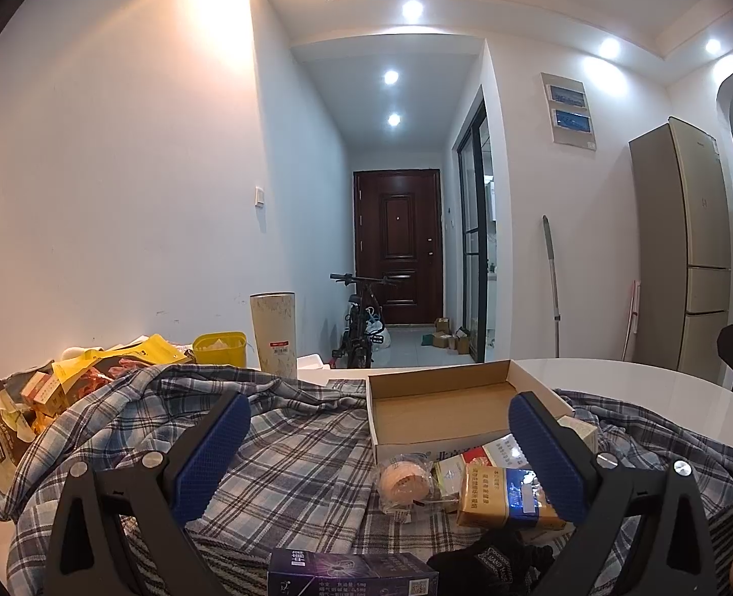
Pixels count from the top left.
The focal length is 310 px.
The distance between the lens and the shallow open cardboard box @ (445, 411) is 1.3 feet.
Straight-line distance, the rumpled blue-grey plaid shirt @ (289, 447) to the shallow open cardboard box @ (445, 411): 0.7 feet.
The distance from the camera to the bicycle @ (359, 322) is 8.5 feet.
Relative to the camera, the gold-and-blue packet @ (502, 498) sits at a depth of 0.6 feet.
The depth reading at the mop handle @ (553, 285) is 4.7 feet.
